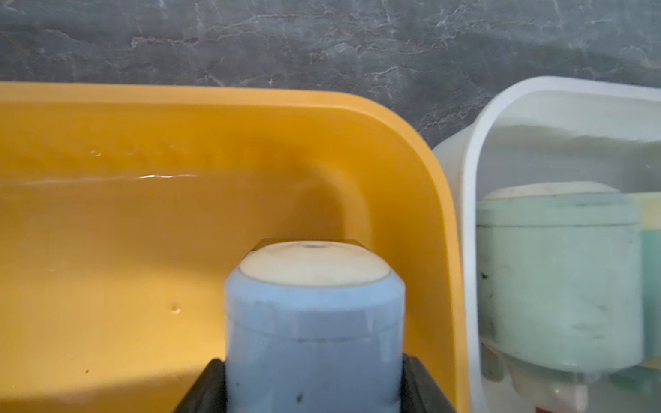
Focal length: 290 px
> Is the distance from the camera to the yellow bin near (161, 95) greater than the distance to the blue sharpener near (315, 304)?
yes
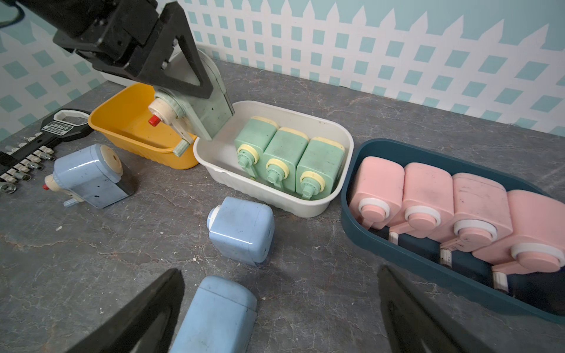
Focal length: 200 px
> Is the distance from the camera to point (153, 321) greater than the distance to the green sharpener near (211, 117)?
no
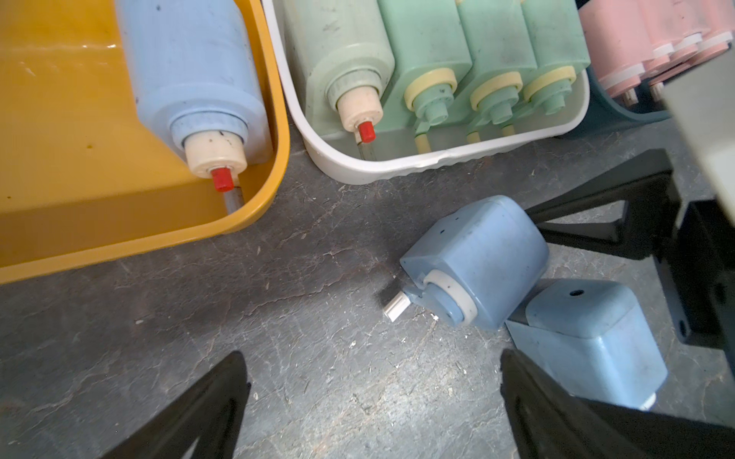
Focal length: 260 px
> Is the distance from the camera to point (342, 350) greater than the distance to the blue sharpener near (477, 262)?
yes
